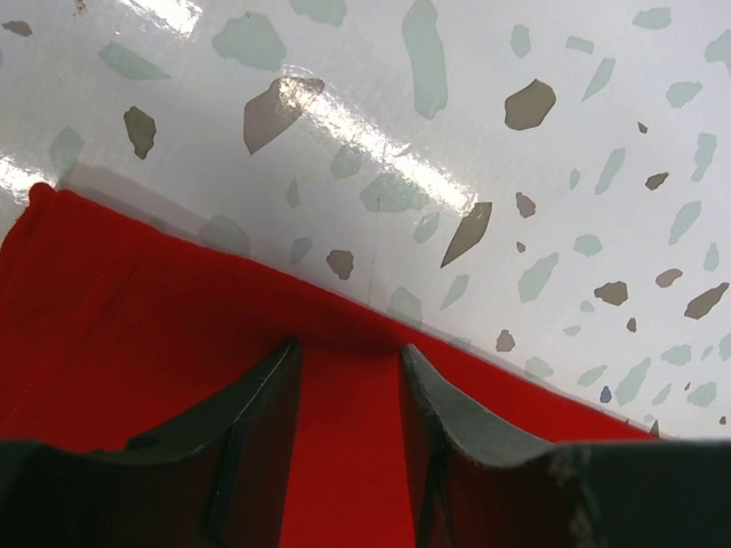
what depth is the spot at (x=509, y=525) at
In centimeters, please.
Approx. 4.6 cm
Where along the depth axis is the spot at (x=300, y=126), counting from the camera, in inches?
Approx. 5.0 in
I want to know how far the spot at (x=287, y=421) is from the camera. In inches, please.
Approx. 4.8 in
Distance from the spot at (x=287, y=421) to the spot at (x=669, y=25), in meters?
Approx. 0.176 m
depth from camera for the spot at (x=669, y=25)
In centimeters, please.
Approx. 14.7 cm
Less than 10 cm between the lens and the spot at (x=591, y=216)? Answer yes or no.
No
